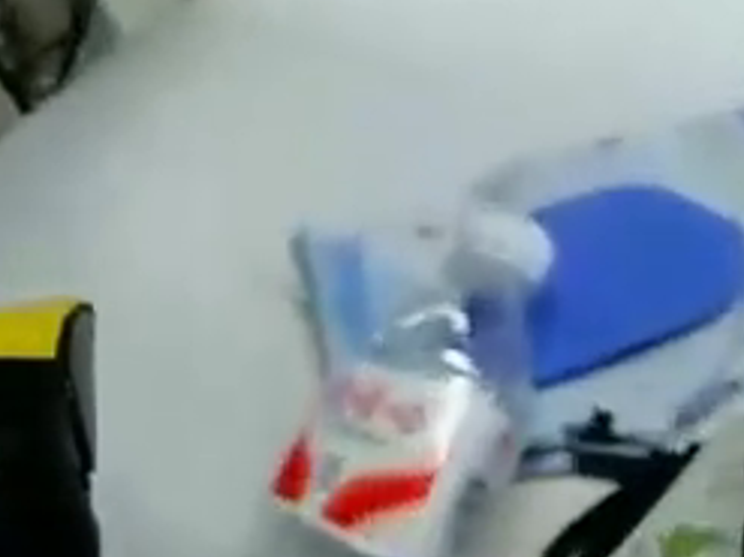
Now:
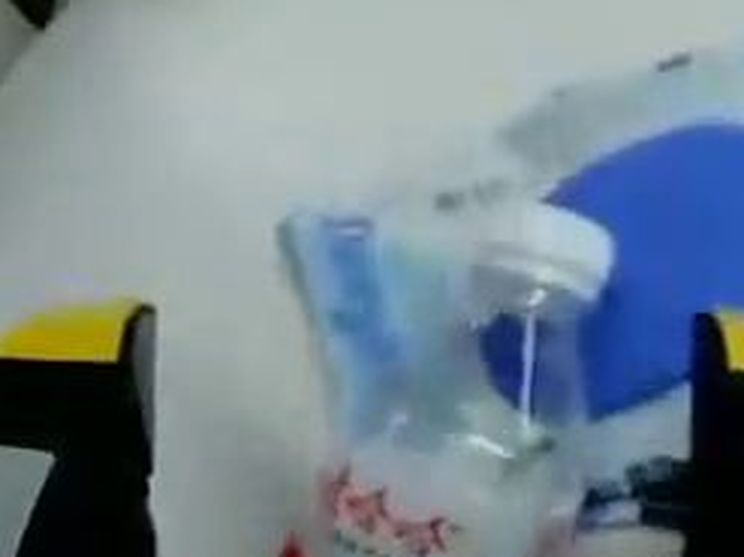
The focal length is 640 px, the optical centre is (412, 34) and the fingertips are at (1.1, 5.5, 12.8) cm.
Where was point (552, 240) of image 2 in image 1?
[521, 243]
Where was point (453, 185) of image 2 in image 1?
[430, 221]
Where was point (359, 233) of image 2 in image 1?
[356, 249]
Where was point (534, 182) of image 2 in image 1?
[495, 221]
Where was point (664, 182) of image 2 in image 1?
[596, 225]
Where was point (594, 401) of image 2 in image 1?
[536, 376]
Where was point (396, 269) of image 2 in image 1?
[385, 272]
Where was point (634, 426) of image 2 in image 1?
[564, 397]
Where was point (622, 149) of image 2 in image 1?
[563, 200]
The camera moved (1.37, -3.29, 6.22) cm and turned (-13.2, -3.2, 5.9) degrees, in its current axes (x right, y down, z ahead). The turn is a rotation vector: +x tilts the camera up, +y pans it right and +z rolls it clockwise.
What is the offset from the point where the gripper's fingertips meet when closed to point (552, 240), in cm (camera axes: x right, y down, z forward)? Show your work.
In image 1: (521, 243)
Lens distortion: small
With the camera's turn undone = (521, 243) rotated by (13.2, 3.2, -5.9) degrees = (565, 77)
Shift in y = 77 - 240 = -163 px
Pixels from centre = 77 - 34 = 43 px
Depth = (focal length * move down - pixels from centre * move ahead) / shift = (640 * (-3.29) - 43 * 6.22) / (-163) = (-2105.6 - 267.46) / (-163) = -2373.06 / (-163) = 14.6 cm
Right of the camera ≈ 3.4 cm
Down from the camera ≈ 5.0 cm
Offset = (right, down, depth) - fingertips = (3.4, 5.0, 14.6) - (1.1, 5.5, 12.8) = (2.3, -0.5, 1.8) cm
Would the fingertips close on that exact spot? no
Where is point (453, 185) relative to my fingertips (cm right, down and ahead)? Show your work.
In image 1: (430, 221)
Lens distortion: small
With the camera's turn undone = (430, 221) rotated by (13.2, 3.2, -5.9) degrees = (476, 65)
Shift in y = 65 - 185 = -120 px
Pixels from centre = 65 - 34 = 31 px
Depth = (focal length * move down - pixels from centre * move ahead) / shift = (640 * (-3.29) - 31 * 6.22) / (-120) = (-2105.6 - 192.82) / (-120) = -2298.42 / (-120) = 19.2 cm
Right of the camera = (x - centre x) * depth / focal length = (453 - 412) * 19.2 / 640 = 1.2 cm
Down from the camera = (y - centre y) * depth / focal length = (185 - 34) * 19.2 / 640 = 4.5 cm
Offset = (right, down, depth) - fingertips = (1.2, 4.5, 19.2) - (1.1, 5.5, 12.8) = (0.1, -1.0, 6.4) cm
Would the fingertips close on that exact spot? no
